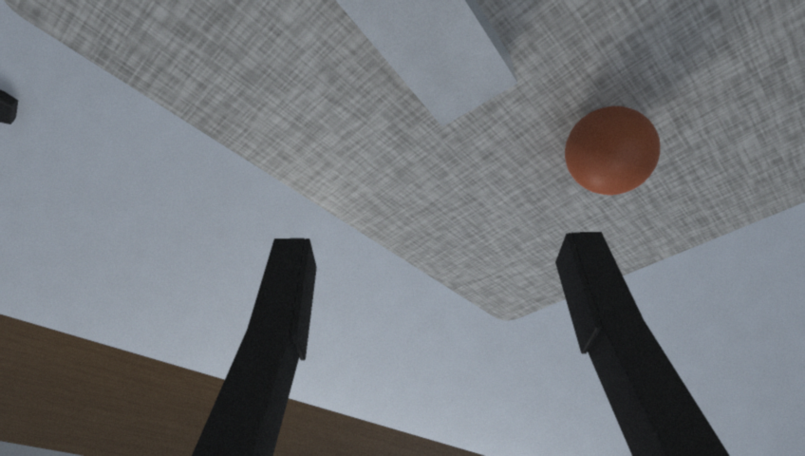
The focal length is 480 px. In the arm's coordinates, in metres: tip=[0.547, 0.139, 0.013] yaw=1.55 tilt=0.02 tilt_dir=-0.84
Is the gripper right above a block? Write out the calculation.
Block: pixel (438, 50)
Spot straight below the gripper: (425, 59)
Gap right in the image ≈ 0.005 m
Gap up in the image ≈ 0.003 m
Image right, in the arm's axes = (cos(yaw), sin(yaw)) = (cos(1.55), sin(1.55)) = (0.021, 1.000)
Image up, in the arm's axes = (-sin(yaw), cos(yaw)) = (-1.000, 0.021)
Move = gap right · image right + gap up · image up = 0.005 · (0.021, 1.000) + 0.003 · (-1.000, 0.021) = (-0.003, 0.005) m
Goal = tip + move = (0.547, 0.139) + (-0.003, 0.005) = (0.544, 0.144) m
Distance to move = √((-0.003)² + 0.005²) = 0.006 m
Lined up (within 0.02 m)? 0.006 < 0.02, so yes
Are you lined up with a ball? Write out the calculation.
Ball: pixel (612, 150)
Spot straight below the gripper: (425, 59)
Gap right in the image ≈ 0.085 m
Gap up in the image ≈ -0.038 m
Image right, in the arm's axes = (cos(yaw), sin(yaw)) = (cos(1.55), sin(1.55)) = (0.021, 1.000)
Image up, in the arm's axes = (-sin(yaw), cos(yaw)) = (-1.000, 0.021)
Move = gap right · image right + gap up · image up = 0.085 · (0.021, 1.000) + (-0.038) · (-1.000, 0.021) = (0.040, 0.084) m
Goal = tip + move = (0.547, 0.139) + (0.040, 0.084) = (0.587, 0.223) m
Distance to move = √(0.040² + 0.084²) = 0.093 m
Lined up (within 0.02 m)? 0.093 ≥ 0.02, so no
